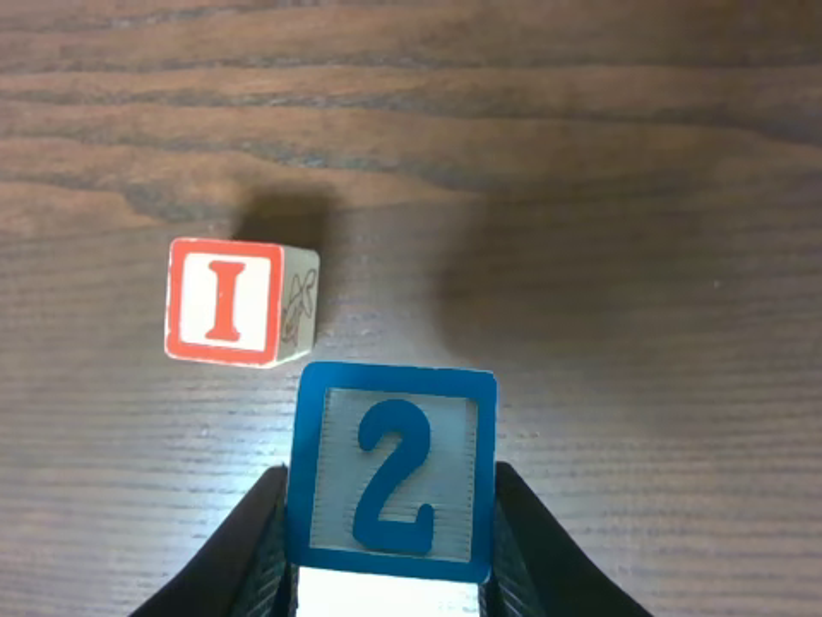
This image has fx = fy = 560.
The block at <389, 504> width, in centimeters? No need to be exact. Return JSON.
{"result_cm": 3}
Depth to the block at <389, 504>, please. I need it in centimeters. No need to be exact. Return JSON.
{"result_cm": 8}
